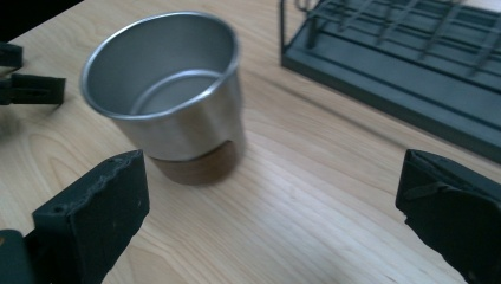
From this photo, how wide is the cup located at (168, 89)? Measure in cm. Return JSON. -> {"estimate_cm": 7.2}
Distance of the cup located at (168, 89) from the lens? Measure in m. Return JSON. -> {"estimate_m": 0.167}
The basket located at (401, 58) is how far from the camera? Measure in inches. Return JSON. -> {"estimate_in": 7.6}
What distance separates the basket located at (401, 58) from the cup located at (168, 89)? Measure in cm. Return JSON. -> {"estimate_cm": 17.1}
